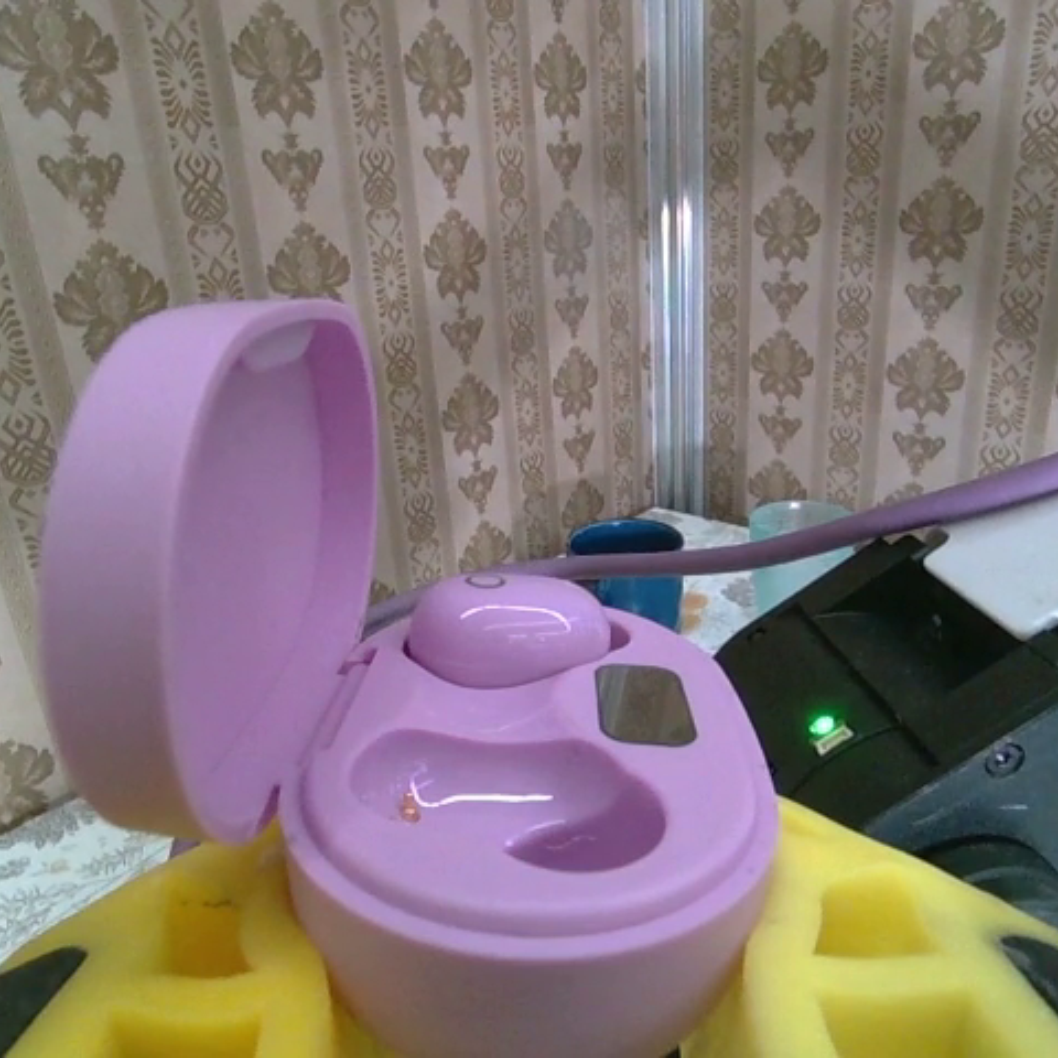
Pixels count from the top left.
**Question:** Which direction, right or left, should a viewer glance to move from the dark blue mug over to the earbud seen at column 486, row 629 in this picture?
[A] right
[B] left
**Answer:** [B] left

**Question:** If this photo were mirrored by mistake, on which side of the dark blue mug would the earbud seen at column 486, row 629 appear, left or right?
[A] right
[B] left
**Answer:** [A] right

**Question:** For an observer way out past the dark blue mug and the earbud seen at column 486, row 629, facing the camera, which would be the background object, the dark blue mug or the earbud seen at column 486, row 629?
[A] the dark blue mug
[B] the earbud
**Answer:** [B] the earbud

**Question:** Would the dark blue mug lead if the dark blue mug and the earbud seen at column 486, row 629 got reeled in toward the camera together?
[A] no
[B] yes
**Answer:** [A] no

